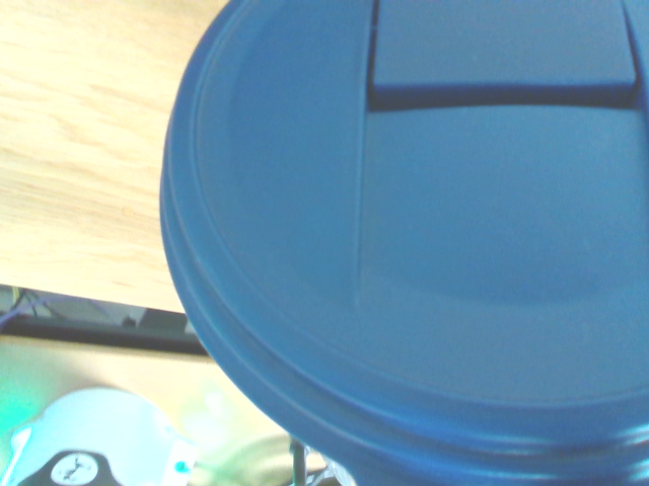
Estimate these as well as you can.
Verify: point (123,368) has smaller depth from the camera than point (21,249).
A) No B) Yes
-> A) No
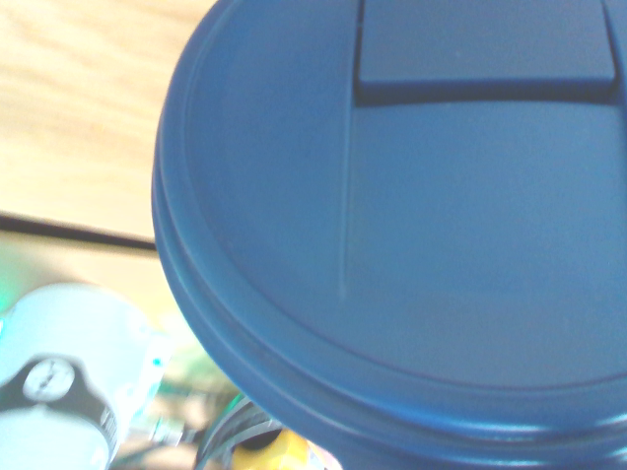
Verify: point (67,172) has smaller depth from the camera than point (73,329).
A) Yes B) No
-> A) Yes
